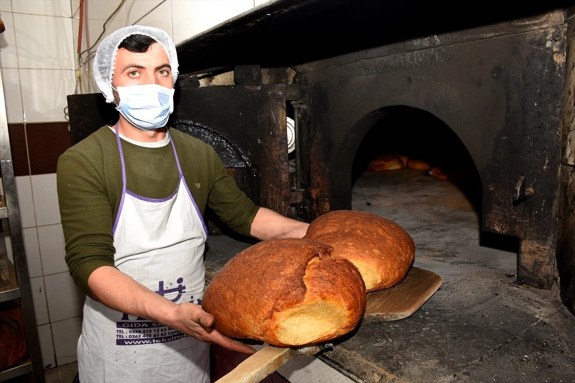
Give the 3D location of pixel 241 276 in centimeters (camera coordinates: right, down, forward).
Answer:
(-12, 22, 104)

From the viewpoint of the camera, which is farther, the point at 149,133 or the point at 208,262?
the point at 208,262

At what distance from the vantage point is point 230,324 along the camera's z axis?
1.03 metres

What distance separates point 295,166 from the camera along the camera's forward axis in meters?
2.17

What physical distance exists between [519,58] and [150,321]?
159 centimetres

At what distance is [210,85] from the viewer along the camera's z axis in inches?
88.7

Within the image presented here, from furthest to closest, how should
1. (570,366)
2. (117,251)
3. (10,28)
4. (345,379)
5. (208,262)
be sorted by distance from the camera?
(10,28) → (208,262) → (117,251) → (345,379) → (570,366)

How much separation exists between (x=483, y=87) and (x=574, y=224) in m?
0.51

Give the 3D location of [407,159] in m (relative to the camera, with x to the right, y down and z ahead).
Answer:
(1.12, -0.30, 3.80)

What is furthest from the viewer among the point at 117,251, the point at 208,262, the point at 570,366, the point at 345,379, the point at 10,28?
the point at 10,28

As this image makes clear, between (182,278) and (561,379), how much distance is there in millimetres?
1268

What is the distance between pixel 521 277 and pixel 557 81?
0.65 meters

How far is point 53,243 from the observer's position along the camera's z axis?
3727 mm

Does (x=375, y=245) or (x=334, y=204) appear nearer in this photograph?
(x=375, y=245)

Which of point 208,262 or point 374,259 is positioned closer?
point 374,259

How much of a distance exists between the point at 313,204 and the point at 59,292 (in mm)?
2954

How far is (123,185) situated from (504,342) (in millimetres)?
1302

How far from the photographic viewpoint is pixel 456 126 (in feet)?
4.77

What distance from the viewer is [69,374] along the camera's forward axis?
385 centimetres

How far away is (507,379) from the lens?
92cm

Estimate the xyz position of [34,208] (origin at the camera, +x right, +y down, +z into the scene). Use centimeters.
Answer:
(-225, 15, 360)

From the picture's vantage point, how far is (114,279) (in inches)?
47.8

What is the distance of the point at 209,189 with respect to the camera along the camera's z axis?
1.77m
